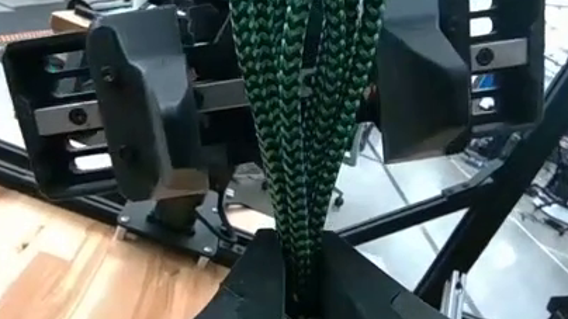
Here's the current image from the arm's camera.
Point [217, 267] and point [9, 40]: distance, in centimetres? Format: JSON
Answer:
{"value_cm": 333.1}
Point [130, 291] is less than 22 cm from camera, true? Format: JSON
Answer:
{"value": false}
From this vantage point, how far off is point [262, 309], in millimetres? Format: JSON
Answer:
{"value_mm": 67}
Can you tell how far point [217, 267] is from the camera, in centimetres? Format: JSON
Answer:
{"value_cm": 55.6}
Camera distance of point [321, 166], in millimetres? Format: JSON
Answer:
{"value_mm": 96}
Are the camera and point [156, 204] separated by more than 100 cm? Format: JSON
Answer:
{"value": false}
